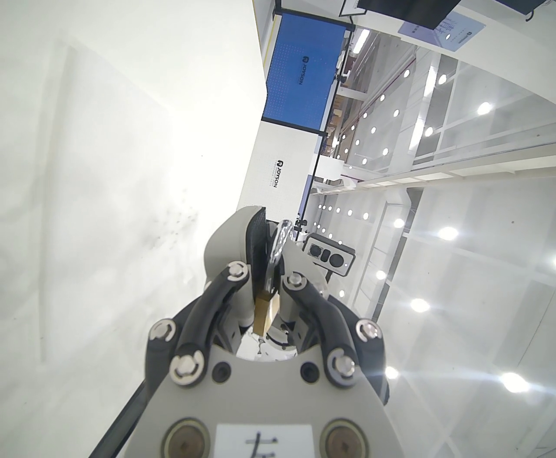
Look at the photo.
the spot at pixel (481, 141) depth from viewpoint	192in
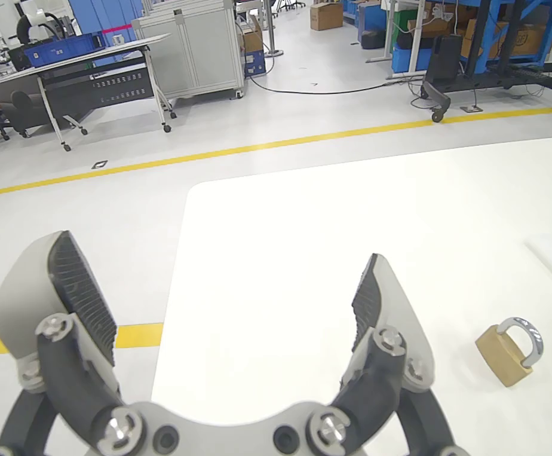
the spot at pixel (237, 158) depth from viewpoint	83in
